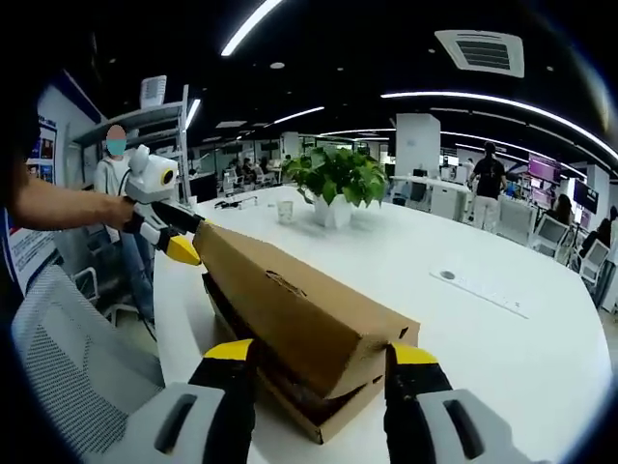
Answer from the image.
Prompt: If I'm looking through this camera, how far away is the surface at (x=263, y=195)? Measure in metres. Roughly is fine.
Response: 1.4m

Prompt: What's the camera depth reading for the surface at (x=435, y=214)? Measure in metres. Roughly is fine.
Response: 2.8m

Prompt: depth from camera for the surface at (x=398, y=213)
Measure in metres. Roughly is fine.
Response: 1.0m

Prompt: How far does the surface at (x=407, y=233) lie from the point of view of this shot? Measure in metres. Roughly is fine.
Response: 0.7m

Prompt: Please verify whether the lens is less than 1.2m from the surface at (x=387, y=247).
Response: Yes

